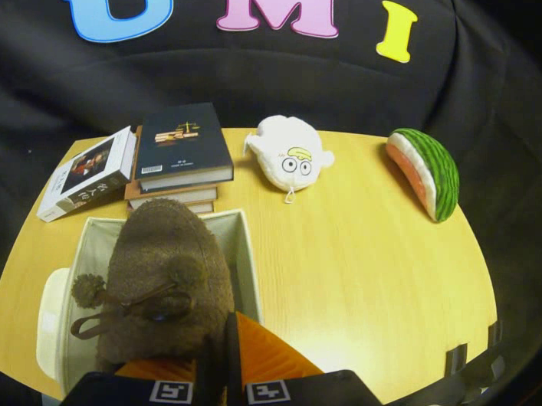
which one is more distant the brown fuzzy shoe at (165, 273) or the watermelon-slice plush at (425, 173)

watermelon-slice plush

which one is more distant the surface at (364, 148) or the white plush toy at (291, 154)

surface at (364, 148)

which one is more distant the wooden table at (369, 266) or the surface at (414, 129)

surface at (414, 129)

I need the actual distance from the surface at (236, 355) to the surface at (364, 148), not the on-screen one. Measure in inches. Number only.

30.0

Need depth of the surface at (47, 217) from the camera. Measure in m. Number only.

0.415

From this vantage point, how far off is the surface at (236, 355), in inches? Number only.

3.5

